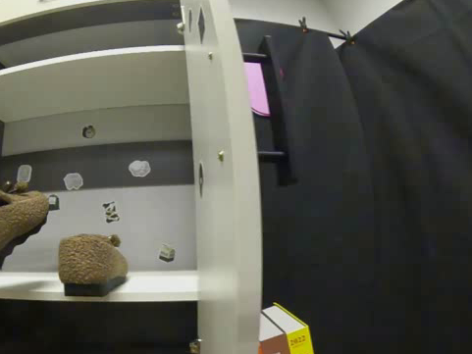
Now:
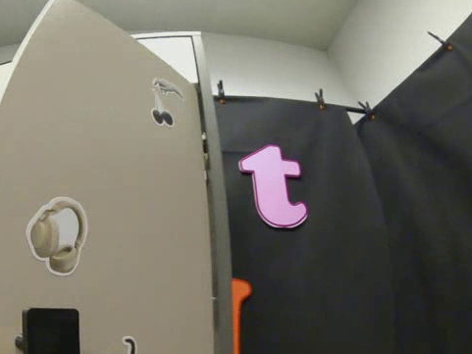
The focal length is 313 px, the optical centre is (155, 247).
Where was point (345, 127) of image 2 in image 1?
[327, 49]
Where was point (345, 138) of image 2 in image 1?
[327, 57]
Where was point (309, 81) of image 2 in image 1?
[297, 13]
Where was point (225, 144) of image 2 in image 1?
hidden
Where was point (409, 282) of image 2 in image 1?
[386, 176]
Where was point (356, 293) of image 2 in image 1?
[337, 179]
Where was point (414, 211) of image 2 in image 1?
[388, 116]
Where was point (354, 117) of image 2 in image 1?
[336, 41]
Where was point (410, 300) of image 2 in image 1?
[388, 191]
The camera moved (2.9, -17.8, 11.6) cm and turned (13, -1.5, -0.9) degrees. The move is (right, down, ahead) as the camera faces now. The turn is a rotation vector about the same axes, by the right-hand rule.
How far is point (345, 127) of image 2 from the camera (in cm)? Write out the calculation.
In image 1: (327, 49)
Lens distortion: too large to triangulate
Estimated depth: about 87.5 cm
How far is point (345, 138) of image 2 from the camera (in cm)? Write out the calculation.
In image 1: (327, 57)
Lens distortion: too large to triangulate
Estimated depth: about 85.9 cm
